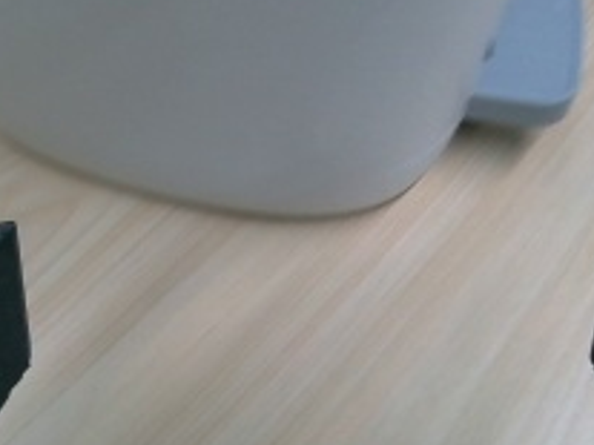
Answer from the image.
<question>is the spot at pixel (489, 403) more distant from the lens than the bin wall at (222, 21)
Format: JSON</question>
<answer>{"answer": true}</answer>
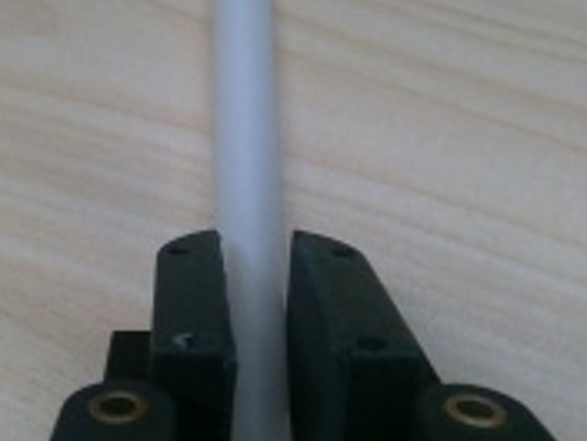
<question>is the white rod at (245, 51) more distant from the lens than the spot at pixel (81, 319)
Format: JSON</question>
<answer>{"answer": true}</answer>
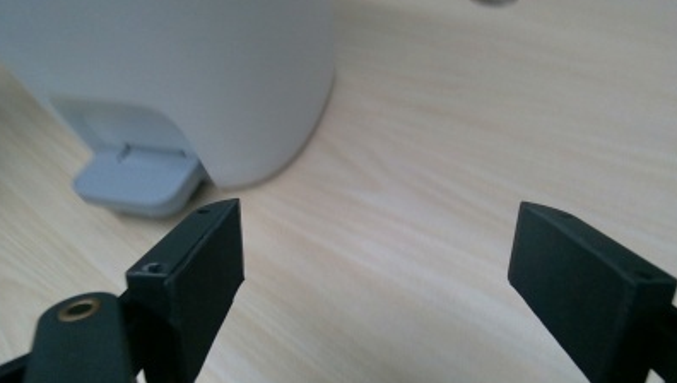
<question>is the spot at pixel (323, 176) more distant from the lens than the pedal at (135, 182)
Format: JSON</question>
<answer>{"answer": true}</answer>
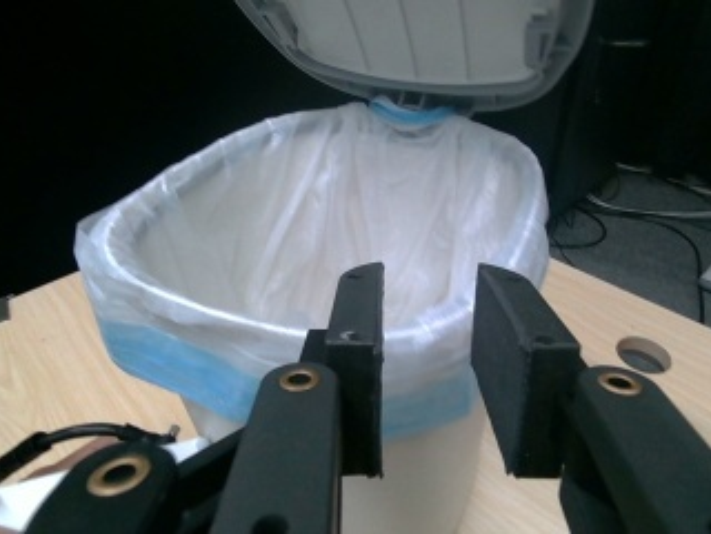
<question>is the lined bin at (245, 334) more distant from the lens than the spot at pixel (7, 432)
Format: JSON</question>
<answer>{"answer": false}</answer>
